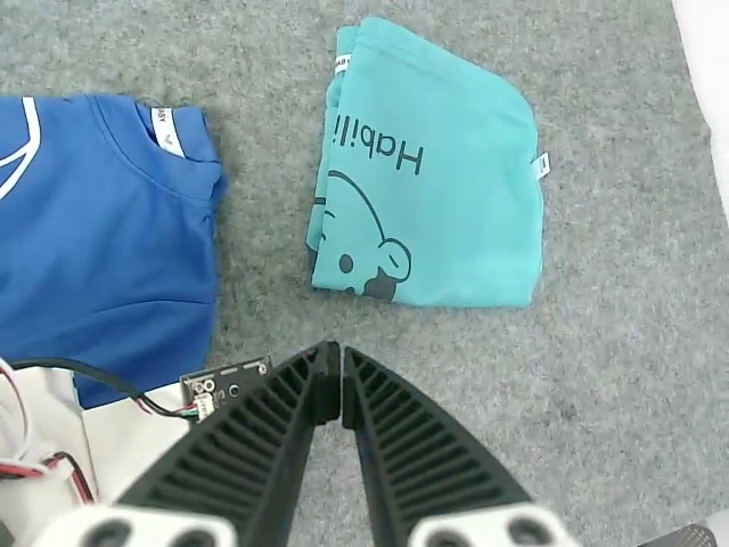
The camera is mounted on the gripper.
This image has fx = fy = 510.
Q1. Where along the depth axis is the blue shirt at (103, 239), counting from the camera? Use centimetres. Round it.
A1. Roughly 28 centimetres.

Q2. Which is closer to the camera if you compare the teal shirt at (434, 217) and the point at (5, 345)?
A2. The point at (5, 345).

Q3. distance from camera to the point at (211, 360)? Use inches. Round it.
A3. Roughly 12 inches.

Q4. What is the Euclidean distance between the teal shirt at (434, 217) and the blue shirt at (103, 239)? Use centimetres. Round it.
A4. Roughly 19 centimetres.

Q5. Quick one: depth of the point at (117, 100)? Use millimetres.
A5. Roughly 282 millimetres.

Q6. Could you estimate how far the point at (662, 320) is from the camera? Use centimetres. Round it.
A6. Roughly 40 centimetres.

